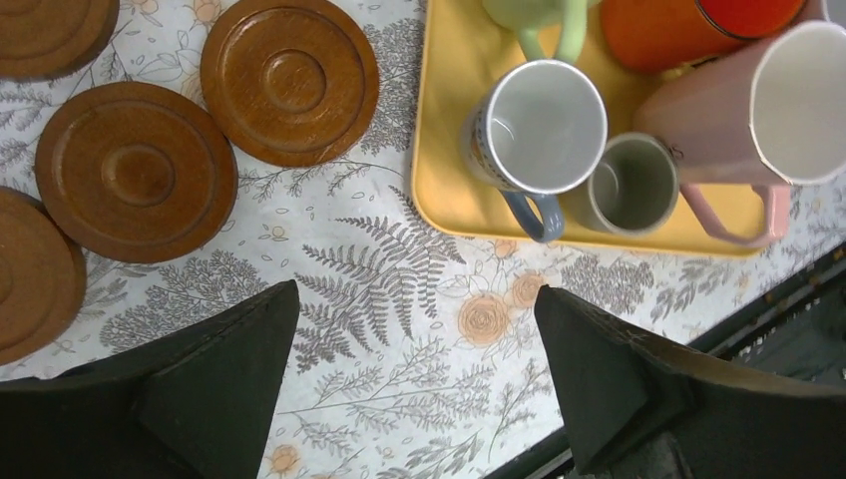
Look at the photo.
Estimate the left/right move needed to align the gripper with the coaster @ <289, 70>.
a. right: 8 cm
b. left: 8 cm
b
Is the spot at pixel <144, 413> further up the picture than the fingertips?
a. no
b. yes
a
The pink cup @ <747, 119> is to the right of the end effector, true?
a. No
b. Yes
b
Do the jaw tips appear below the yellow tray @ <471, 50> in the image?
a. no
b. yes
b
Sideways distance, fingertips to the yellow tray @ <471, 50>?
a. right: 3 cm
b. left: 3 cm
a
